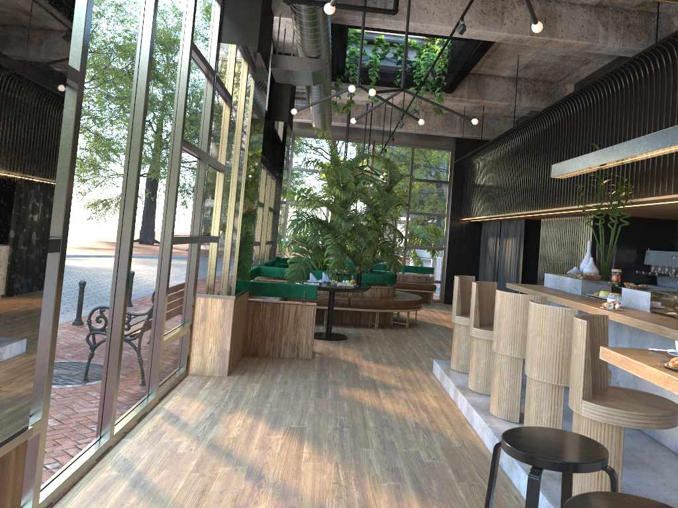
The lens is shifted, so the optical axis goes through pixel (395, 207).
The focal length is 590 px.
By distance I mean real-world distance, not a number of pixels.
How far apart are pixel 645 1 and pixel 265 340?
5902 mm

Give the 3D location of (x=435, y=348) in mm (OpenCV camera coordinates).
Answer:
(564, 1948, 8061)

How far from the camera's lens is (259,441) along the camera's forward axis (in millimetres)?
4045

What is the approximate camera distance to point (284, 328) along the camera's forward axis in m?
6.79

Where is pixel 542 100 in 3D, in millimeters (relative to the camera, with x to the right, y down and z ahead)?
(2599, -1874, 10368)

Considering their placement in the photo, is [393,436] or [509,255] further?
[509,255]

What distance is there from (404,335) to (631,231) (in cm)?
364

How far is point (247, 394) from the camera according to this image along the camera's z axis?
5.16 m

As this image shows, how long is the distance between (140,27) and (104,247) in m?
1.43

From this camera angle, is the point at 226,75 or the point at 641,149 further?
the point at 226,75

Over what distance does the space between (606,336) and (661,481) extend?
3.19ft

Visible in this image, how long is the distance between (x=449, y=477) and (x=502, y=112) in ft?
33.8

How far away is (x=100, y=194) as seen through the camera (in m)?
3.38

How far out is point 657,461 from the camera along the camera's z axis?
12.6 ft

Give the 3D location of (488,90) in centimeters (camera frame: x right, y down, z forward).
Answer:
(163, -204, 1028)

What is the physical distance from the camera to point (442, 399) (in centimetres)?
548

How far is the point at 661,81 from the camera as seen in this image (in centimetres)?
574

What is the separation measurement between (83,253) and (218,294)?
2.61 m

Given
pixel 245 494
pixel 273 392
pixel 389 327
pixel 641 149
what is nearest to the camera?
pixel 245 494

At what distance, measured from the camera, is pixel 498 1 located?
6.95 metres

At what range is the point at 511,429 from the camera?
8.12 ft

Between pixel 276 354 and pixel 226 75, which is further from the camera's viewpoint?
pixel 276 354

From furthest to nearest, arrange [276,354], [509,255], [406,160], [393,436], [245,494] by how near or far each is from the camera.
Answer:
[406,160] → [509,255] → [276,354] → [393,436] → [245,494]
